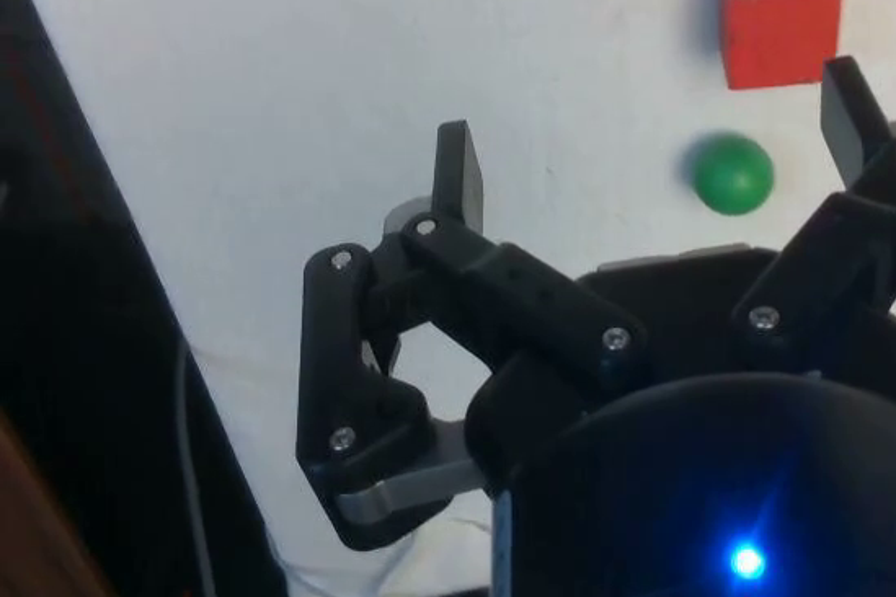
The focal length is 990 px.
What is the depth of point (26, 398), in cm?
129.3
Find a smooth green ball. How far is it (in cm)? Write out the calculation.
Pixel: (735, 167)
Opposite edges: (733, 134), (733, 214)
Size in pixels = 214 - 134 = 80 px
True size: about 4.3 cm
Distance = focal length * true size / size in pixels = 990 * 4.3 / 80 = 53.2 cm
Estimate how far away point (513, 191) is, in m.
0.58
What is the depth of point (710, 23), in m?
0.51
